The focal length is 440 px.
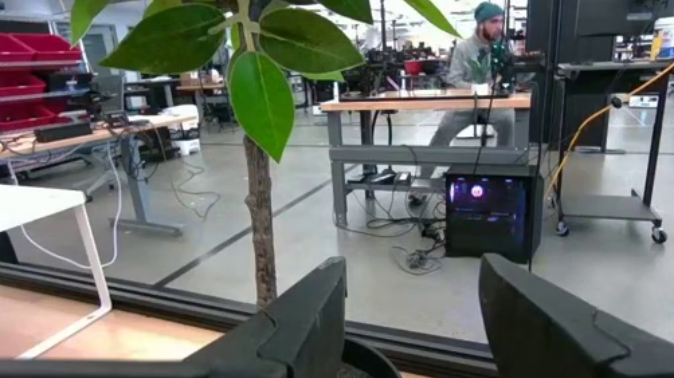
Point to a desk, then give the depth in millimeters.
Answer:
(432, 102), 2336 millimeters

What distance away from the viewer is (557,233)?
250.3 centimetres

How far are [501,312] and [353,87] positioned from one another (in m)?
3.023

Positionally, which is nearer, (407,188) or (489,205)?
(489,205)

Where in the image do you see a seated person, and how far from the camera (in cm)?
(462, 59), 258.9 cm

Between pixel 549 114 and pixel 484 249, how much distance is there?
0.887 m

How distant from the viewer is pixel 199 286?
2.326 m

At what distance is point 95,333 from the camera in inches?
17.81

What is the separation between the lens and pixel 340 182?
290.2 centimetres

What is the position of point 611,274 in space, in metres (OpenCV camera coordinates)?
(1.344, 0.417, 2.014)

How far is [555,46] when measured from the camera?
2.266 meters

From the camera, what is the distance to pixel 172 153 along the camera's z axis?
502.5 centimetres

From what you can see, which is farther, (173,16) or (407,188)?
(407,188)

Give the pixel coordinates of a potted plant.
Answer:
(258, 156)

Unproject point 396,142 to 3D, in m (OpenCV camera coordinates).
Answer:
(0.442, -0.337, 3.166)

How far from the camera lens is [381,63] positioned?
2.793 meters

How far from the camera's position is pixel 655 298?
5.862 feet

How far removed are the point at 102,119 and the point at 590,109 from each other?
3.002 m

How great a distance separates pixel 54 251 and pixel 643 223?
12.087 feet

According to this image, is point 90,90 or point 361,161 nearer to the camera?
point 361,161
